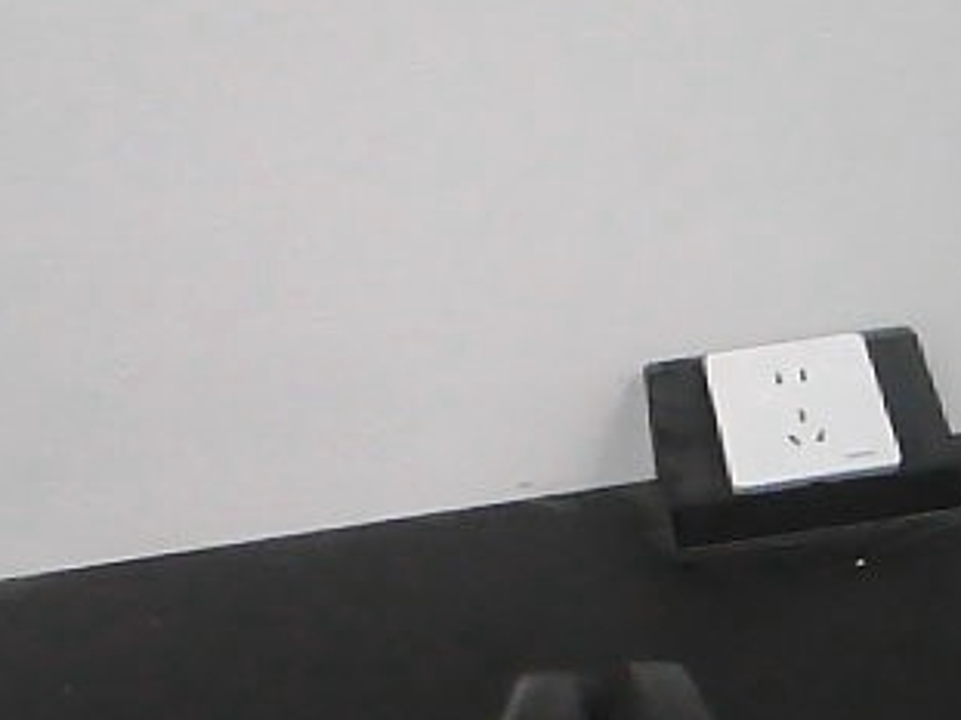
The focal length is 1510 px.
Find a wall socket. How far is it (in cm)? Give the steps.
Pixel: (801, 409)
Endpoints: (716, 426), (884, 398)
Apparent size = √((884 - 716)² + (426 - 398)²) = 170 px
True size ≈ 8.7 cm
Distance from the camera = focal length × true size / apparent size = 1510 × 8.7 / 170 = 77.3 cm
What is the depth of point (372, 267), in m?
0.77
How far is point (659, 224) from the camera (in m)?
0.78
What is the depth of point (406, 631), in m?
0.70
